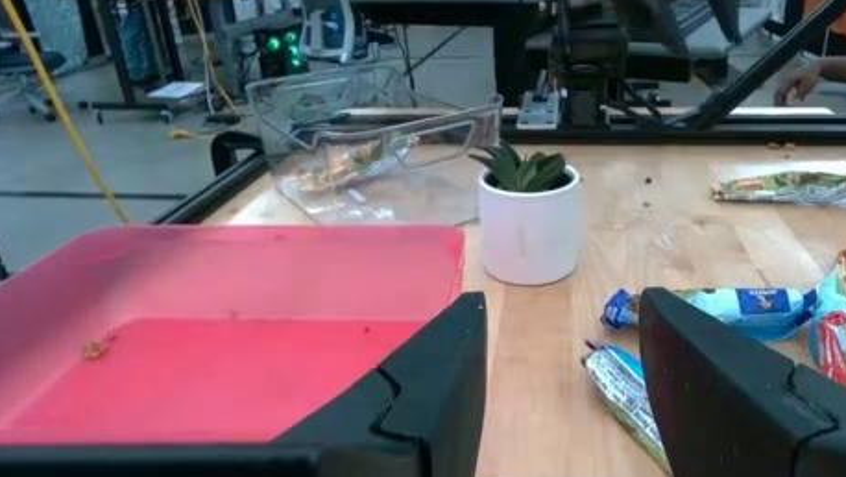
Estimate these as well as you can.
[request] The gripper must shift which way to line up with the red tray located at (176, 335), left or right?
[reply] left
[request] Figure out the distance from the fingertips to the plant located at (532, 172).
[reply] approx. 12.6 inches
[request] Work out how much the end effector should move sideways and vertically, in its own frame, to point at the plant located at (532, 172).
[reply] 0.4 inches to the right, 2.7 inches down
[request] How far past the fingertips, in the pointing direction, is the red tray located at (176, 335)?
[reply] approx. 9.7 inches
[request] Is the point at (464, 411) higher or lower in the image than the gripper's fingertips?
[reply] lower
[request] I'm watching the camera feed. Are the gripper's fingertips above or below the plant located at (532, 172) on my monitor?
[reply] below
